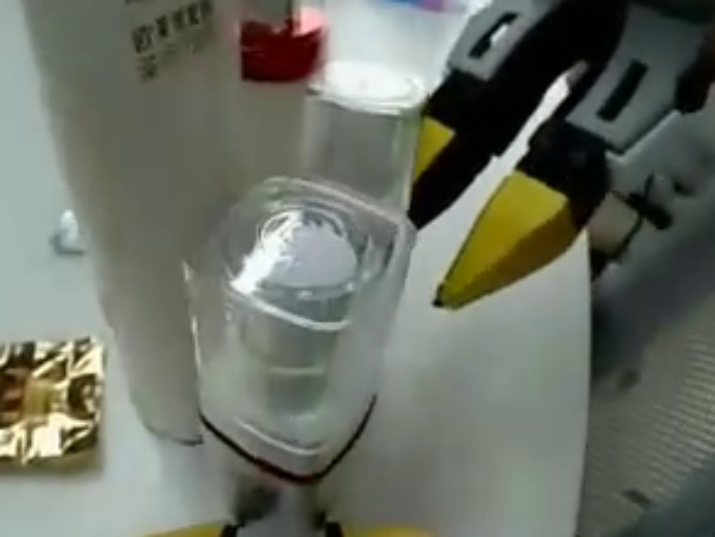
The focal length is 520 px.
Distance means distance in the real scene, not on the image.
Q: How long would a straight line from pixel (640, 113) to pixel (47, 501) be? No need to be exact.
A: 0.23 metres.
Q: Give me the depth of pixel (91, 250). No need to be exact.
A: 0.09 metres.
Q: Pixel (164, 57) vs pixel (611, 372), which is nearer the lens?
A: Pixel (164, 57).
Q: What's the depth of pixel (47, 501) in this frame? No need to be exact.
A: 0.14 metres.
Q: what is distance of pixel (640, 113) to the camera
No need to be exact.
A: 0.13 metres.
